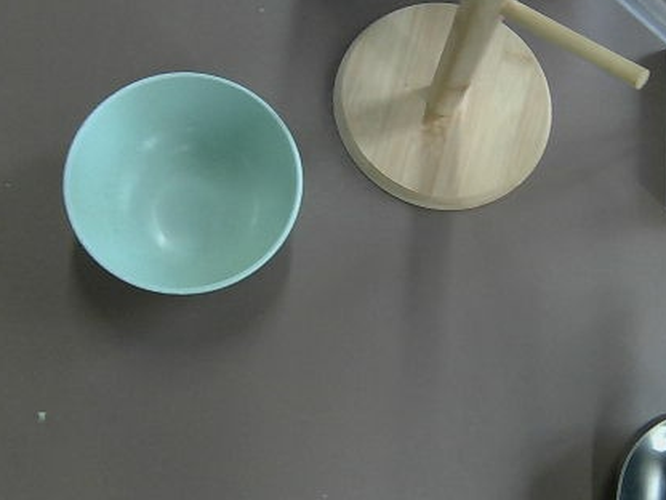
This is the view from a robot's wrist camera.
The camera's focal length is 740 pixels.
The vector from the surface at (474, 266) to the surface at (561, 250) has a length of 0.061 meters.
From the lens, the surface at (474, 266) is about 0.486 meters away.
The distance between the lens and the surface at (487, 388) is 0.466 meters.
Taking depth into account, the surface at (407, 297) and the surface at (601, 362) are 0.133 meters apart.
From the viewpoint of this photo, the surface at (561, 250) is 0.491 meters away.
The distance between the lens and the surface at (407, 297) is 0.478 meters.
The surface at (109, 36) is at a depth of 0.515 meters.
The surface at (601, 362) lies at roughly 0.473 meters from the camera.
